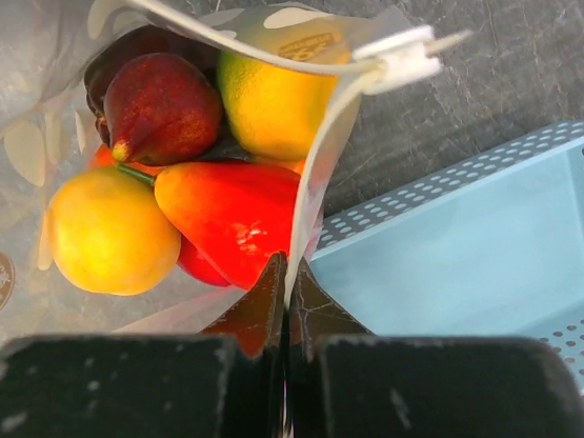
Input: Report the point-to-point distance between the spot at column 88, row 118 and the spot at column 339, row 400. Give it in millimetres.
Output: about 327 millimetres
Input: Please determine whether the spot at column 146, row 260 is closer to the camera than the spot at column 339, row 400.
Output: no
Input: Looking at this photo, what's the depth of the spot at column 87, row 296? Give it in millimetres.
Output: about 343 millimetres
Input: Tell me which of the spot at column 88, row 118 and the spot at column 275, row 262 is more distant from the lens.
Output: the spot at column 88, row 118
